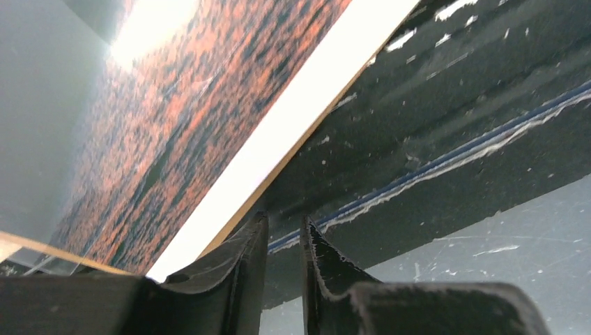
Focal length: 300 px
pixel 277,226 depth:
16 cm
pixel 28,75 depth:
12 cm
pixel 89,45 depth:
11 cm
